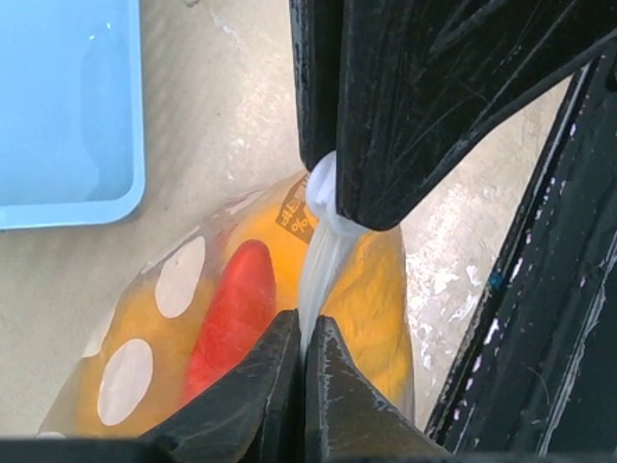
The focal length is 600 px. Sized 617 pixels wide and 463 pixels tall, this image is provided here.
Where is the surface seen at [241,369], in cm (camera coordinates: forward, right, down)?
(10.5, -1.2, 2.4)

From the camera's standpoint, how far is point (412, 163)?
0.099m

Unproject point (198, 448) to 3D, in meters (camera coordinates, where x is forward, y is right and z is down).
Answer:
(0.071, -0.013, 0.025)

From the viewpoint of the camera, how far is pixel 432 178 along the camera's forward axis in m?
0.104

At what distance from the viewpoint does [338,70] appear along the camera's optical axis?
10.5 cm

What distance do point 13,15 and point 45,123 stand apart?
2.71 inches

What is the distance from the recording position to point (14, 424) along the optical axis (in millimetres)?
332

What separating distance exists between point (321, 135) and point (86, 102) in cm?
28.9

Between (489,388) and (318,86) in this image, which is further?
(489,388)

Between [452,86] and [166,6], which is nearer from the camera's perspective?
[452,86]

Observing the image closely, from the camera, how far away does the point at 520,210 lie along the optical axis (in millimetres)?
406

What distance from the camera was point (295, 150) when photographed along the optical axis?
1.259ft

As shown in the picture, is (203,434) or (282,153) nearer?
(203,434)

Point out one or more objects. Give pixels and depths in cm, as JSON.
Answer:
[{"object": "zipper", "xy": [318, 259], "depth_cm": 12.4}]

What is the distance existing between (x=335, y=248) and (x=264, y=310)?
6.1 cm

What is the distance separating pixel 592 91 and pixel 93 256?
0.358m

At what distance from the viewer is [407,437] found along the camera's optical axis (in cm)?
7.7

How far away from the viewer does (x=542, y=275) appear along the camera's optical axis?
39.6cm
